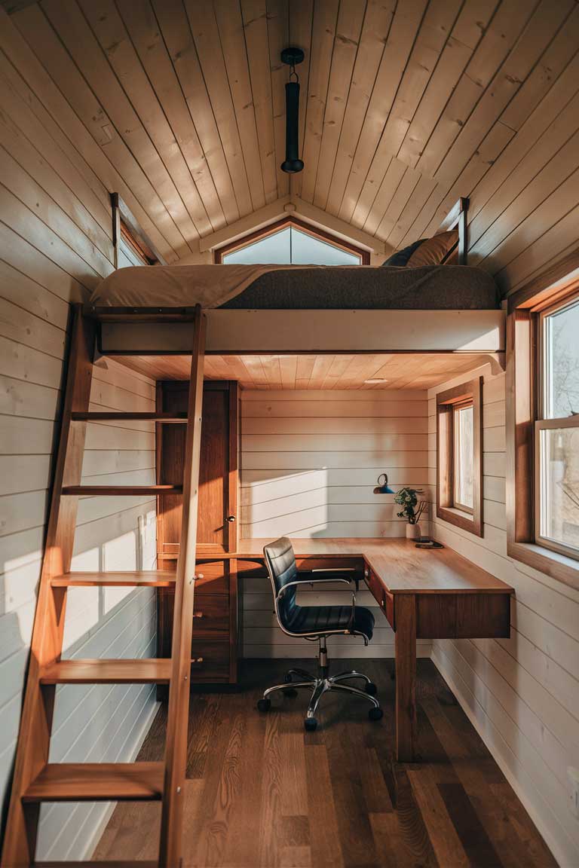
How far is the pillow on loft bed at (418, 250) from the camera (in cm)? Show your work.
Endpoints: (382, 266), (458, 241)
Real size ≈ 41.8 cm
Size in pixels = √((458 - 382)² + (266 - 241)²) = 80 px
Focal length ≈ 560 px
Distance from the camera = focal length × real size / size in pixels = 560 × 41.8 / 80 = 292.6 cm
